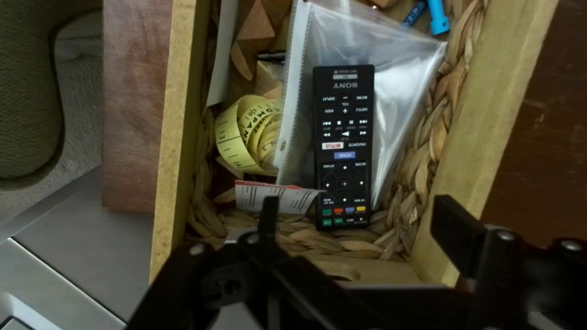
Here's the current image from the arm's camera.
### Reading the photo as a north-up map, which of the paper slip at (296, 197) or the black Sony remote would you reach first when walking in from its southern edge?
The paper slip.

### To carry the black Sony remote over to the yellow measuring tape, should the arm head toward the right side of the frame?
No.

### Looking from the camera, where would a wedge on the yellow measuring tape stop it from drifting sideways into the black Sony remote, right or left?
Right.

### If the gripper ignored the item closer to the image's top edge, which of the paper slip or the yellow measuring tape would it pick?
The paper slip.

